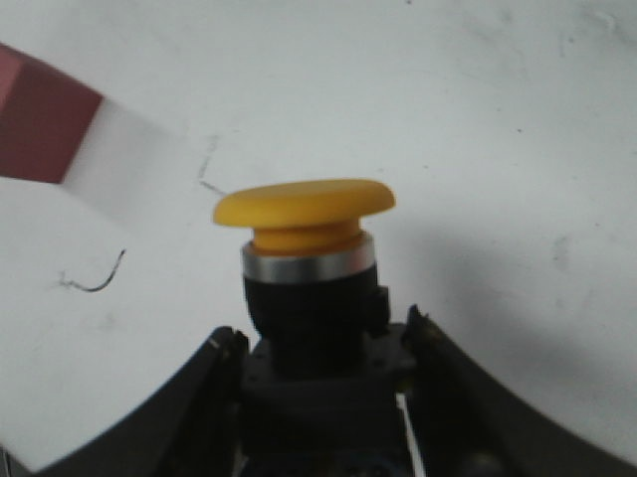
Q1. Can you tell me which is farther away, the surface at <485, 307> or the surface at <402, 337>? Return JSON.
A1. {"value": "surface at <485, 307>"}

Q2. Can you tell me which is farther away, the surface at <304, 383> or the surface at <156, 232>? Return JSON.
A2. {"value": "surface at <156, 232>"}

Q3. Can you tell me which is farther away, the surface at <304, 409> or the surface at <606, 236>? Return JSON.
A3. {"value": "surface at <606, 236>"}

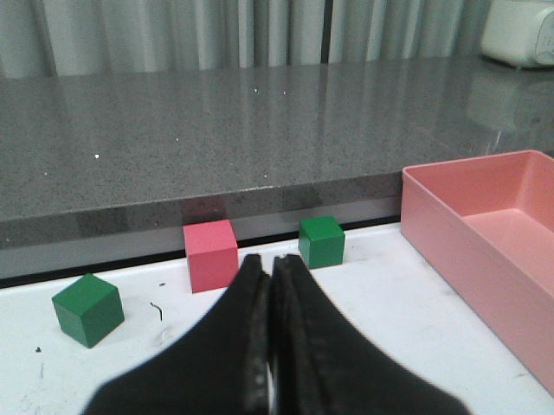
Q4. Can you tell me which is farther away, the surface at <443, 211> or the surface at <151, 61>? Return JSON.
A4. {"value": "surface at <151, 61>"}

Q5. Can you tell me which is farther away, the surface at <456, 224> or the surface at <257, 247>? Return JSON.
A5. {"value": "surface at <257, 247>"}

